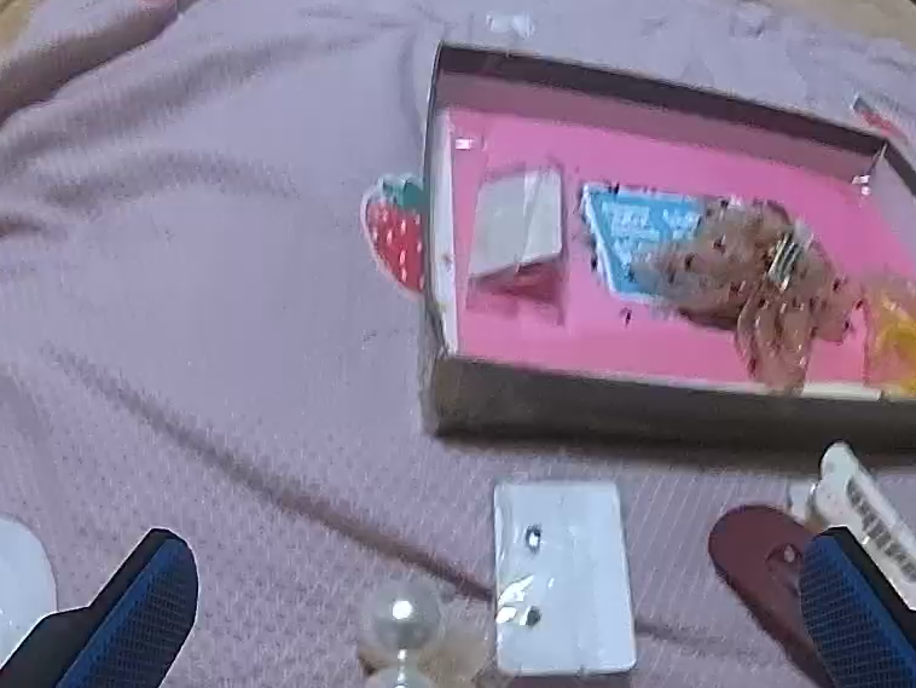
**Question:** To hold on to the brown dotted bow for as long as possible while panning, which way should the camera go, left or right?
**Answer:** right

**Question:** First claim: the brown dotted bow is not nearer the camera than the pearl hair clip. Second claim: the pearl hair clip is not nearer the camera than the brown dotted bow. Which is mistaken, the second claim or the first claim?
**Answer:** the second claim

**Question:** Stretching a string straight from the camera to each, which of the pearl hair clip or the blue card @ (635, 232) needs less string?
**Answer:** the pearl hair clip

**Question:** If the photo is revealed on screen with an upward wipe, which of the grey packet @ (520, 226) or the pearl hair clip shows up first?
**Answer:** the pearl hair clip

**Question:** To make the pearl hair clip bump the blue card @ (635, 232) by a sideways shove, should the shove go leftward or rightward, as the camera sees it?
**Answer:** rightward

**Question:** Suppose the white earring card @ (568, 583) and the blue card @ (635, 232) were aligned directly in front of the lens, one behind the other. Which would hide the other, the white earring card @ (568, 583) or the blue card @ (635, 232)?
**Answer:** the white earring card

